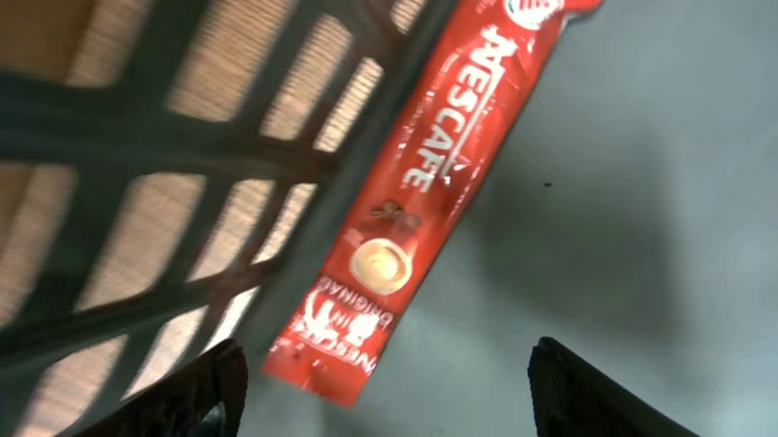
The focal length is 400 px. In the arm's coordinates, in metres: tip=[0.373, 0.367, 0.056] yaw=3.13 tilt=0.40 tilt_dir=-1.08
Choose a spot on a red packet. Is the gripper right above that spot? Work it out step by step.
Red packet: pixel (501, 34)
Where the gripper would land: (406, 315)
Error right in the image: about 0.026 m
Error up in the image: about 0.082 m
Image right, in the arm's axes = (cos(yaw), sin(yaw)) = (cos(3.13), sin(3.13)) = (-1.000, 0.012)
Image up, in the arm's axes = (-sin(yaw), cos(yaw)) = (-0.012, -1.000)
Move = error right * image right + error up * image up = 0.026 * (-1.000, 0.012) + 0.082 * (-0.012, -1.000) = (-0.027, -0.082) m
Target = tip + move = (0.373, 0.367) + (-0.027, -0.082) = (0.346, 0.285) m
Length of the move = sqrt((-0.027)^2 + (-0.082)^2) = 0.086 m
Lined up (within 0.02 m)? 0.086 >= 0.02, so no
